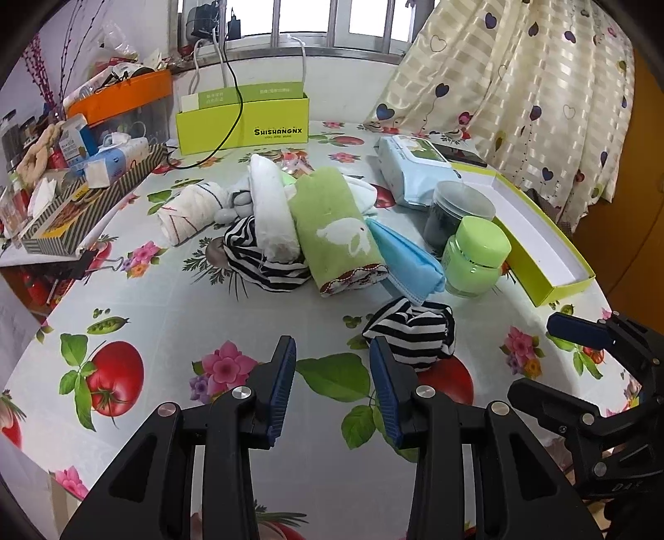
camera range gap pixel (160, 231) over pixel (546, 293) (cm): 6.0
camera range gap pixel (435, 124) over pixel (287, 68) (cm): 10.2
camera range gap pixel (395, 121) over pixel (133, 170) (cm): 25.1
